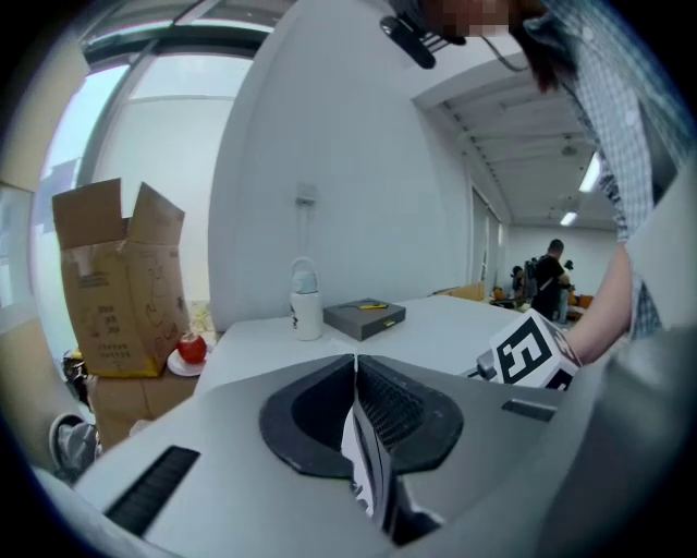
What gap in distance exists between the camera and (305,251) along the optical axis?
0.671 meters

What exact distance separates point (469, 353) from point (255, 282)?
2.378 ft

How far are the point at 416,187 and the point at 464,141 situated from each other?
1.379 m

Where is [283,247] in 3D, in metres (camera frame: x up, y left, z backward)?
(0.121, 0.270, -0.620)

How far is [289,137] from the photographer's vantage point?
546mm

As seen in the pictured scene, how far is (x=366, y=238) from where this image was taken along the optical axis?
2.724ft

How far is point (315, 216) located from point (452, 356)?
2.270ft

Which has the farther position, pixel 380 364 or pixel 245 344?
pixel 245 344

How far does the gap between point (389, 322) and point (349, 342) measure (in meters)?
0.153

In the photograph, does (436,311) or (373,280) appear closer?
(436,311)

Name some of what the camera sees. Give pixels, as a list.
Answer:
- white sheet [362, 463]

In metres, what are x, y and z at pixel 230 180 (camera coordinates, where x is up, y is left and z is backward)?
(0.348, 0.430, -0.454)

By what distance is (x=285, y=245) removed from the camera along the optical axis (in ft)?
2.048

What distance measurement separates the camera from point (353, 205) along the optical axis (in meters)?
0.764

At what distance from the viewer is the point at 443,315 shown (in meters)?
0.621

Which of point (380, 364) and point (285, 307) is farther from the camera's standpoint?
point (285, 307)

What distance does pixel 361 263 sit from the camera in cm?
83.0

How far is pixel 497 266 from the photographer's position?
3616 millimetres
